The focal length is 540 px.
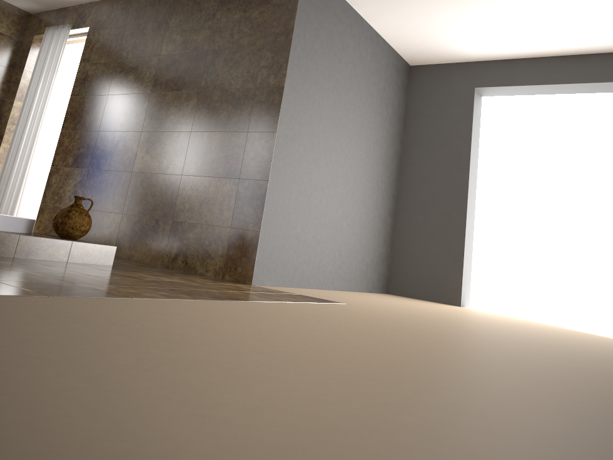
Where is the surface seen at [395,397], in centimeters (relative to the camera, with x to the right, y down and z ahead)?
(17, 31, 113)

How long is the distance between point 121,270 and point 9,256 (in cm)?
61

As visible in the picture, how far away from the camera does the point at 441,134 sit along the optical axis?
567 cm

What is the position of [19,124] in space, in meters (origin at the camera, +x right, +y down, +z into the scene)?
(-3.03, -1.09, 5.60)

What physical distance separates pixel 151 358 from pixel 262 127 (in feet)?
9.85

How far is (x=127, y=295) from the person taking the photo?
209 cm

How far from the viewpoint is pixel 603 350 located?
2946mm

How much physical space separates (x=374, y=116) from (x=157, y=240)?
2.36m

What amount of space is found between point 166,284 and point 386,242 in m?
3.23

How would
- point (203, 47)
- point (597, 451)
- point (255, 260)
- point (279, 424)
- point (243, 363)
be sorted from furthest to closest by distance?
point (203, 47), point (255, 260), point (243, 363), point (597, 451), point (279, 424)

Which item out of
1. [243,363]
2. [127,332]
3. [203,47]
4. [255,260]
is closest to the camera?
[243,363]

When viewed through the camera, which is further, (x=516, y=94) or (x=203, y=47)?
(x=516, y=94)

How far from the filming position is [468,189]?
5.47 meters

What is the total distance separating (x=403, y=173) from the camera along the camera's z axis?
5.84m

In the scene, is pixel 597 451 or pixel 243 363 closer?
pixel 597 451

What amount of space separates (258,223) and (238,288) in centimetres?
65

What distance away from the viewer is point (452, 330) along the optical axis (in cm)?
275

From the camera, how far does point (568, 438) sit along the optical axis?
1.03 metres

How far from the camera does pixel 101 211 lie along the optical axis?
4755mm

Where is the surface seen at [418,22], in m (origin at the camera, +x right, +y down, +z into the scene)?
(1.05, -1.92, 4.79)

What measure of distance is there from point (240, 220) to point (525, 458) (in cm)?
320

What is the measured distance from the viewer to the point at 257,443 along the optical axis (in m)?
0.75
